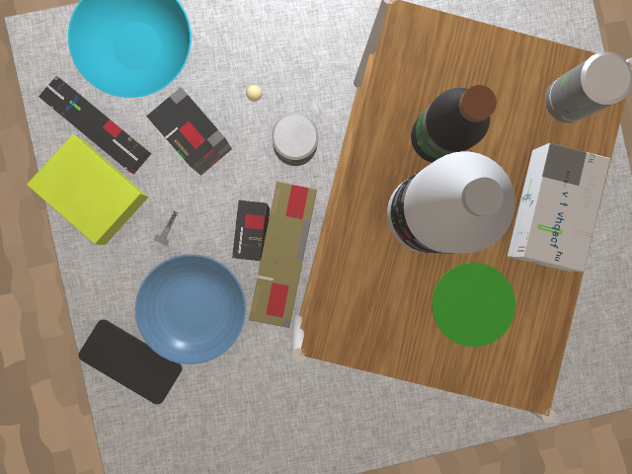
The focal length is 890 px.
Along the camera's viewing axis, the box located at column 559, row 207 is 92.7 cm out.
In terms of distance to the camera, between the point at column 286, row 198 and the point at column 523, row 99 the larger belongs to the point at column 286, row 198.
In the depth comparison of the point at column 267, row 176 and the point at column 382, row 0, the closer one is the point at column 382, row 0.
